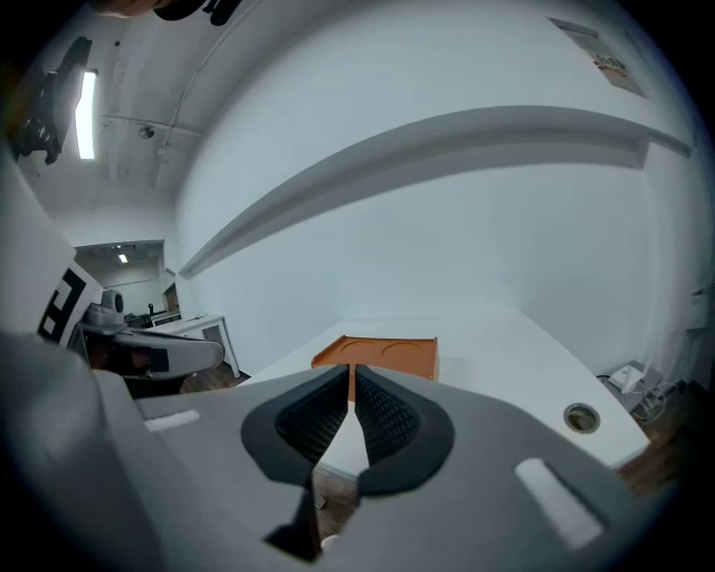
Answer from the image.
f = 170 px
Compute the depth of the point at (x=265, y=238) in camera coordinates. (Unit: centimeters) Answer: 106.0 centimeters
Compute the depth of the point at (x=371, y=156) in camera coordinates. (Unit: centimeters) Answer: 63.6 centimeters
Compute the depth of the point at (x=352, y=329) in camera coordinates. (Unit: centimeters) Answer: 70.9 centimeters
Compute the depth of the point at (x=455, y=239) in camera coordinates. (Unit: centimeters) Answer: 58.1 centimeters
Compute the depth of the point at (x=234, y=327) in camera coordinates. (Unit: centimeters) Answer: 149.0 centimeters
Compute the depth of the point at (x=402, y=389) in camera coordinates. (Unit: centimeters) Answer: 7.0 centimeters
